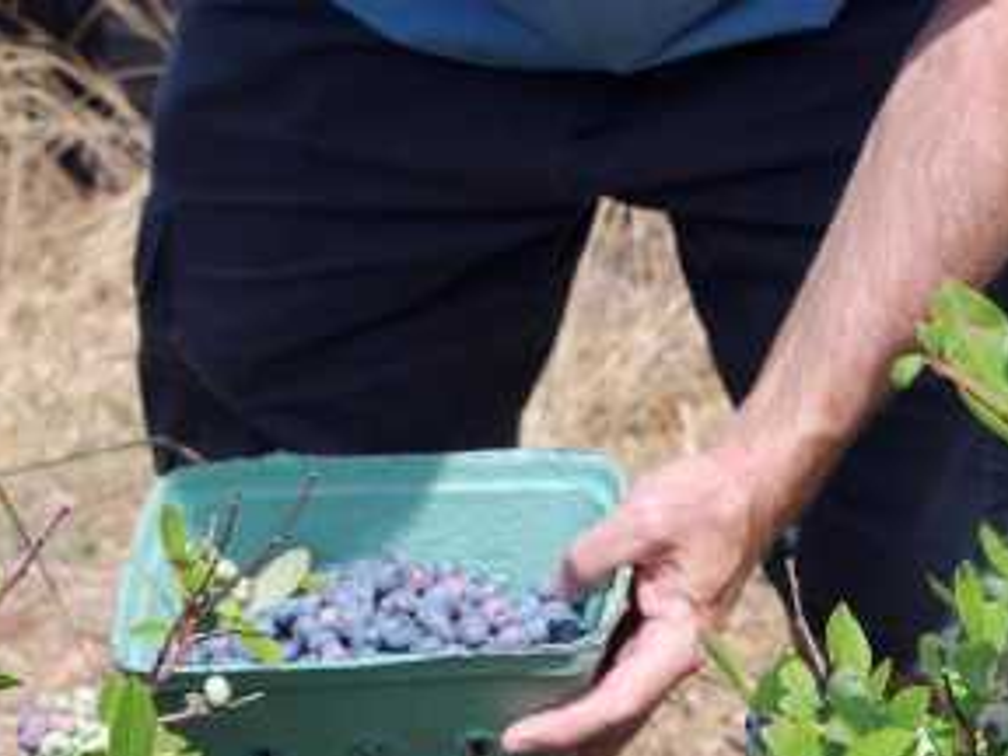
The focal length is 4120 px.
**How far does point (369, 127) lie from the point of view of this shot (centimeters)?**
About 190.6 cm.

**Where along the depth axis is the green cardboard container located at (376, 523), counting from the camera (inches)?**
Around 69.6 in.

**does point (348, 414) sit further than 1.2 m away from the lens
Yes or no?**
yes

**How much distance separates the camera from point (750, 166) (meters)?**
It's about 1.854 m away.

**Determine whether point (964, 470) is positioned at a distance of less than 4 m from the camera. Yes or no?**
yes

